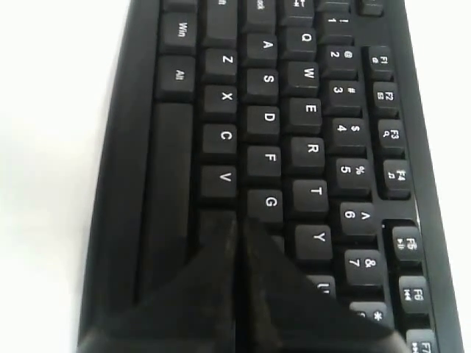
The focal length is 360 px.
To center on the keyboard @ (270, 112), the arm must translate right.
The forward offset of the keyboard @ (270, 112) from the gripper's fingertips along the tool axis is 5.6 centimeters.
